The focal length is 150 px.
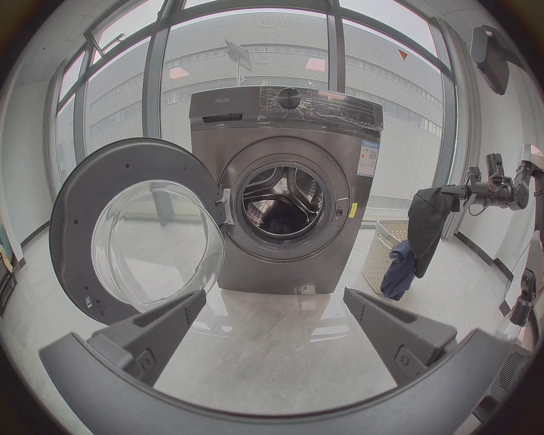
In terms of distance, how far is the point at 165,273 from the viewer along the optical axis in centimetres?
29.5

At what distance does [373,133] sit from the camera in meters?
0.347

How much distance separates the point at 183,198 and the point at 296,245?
0.407 m

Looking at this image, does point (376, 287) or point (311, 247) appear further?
point (376, 287)

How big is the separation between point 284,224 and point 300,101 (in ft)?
1.702

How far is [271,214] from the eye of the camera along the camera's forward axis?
2.607 ft

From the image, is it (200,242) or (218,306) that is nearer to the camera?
(200,242)

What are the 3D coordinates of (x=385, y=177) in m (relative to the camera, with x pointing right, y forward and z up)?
(1.111, 1.191, 0.379)

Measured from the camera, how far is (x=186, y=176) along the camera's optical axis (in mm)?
302

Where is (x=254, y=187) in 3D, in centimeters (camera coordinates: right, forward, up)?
(-8.5, 72.5, 14.3)

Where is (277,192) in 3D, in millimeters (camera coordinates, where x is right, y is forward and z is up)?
(29, 747, 125)

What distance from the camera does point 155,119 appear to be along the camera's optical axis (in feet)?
2.915

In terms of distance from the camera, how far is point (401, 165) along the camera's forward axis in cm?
111.0

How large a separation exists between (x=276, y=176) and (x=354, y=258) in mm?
773

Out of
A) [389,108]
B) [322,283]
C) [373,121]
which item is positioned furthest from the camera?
[389,108]

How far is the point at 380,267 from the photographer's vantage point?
2.056ft

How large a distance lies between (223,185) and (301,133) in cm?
28.2

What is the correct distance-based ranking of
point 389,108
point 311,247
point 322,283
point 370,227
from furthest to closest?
point 370,227, point 389,108, point 322,283, point 311,247

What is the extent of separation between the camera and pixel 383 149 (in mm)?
1051

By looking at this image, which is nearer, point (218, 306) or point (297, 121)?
point (297, 121)

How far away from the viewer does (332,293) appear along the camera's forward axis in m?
0.684

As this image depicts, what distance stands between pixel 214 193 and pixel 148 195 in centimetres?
18.4

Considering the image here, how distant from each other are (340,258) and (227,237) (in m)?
0.458
